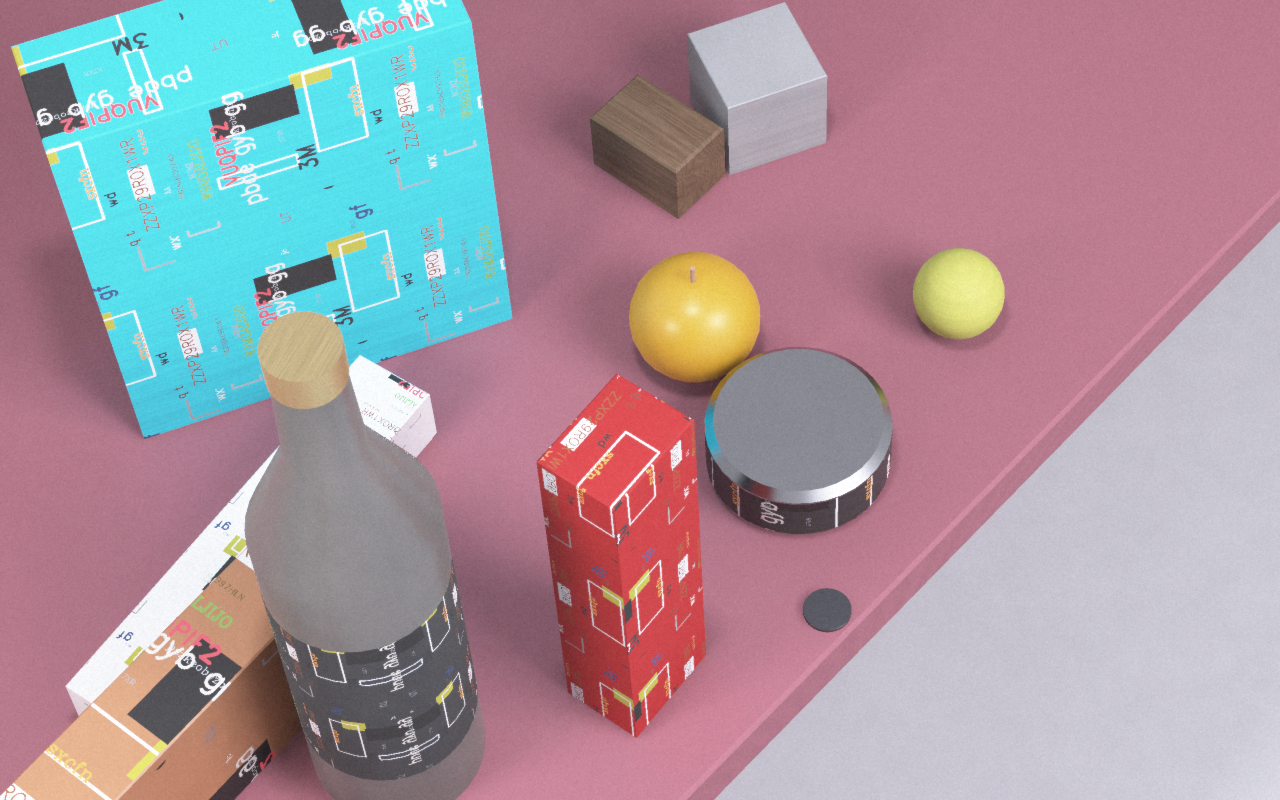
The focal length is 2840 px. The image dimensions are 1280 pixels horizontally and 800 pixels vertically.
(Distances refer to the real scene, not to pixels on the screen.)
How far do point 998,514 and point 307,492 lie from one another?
127.6 centimetres

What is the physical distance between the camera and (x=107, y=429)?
1.337 m

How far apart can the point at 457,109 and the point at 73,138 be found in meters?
0.168

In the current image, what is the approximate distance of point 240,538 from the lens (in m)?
1.260

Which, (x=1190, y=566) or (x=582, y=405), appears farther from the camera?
(x=1190, y=566)

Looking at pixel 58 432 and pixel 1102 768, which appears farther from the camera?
pixel 1102 768

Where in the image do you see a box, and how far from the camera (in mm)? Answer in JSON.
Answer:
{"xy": [270, 183], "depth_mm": 1220}

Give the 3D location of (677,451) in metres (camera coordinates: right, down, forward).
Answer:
(0.015, 0.020, 1.101)

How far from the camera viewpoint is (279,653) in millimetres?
1145

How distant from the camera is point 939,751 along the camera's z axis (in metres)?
2.131

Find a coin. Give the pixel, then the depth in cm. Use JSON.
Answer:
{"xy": [827, 610], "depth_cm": 126.3}

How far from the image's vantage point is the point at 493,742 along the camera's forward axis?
1236 millimetres

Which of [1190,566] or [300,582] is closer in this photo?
[300,582]

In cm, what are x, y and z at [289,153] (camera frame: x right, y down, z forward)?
(-14.9, -10.5, 120.9)

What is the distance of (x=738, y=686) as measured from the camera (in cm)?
124.6

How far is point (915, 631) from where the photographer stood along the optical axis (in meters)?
2.189

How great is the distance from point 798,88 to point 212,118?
0.322 metres

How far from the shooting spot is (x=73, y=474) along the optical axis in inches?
52.10

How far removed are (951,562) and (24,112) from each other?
992 mm
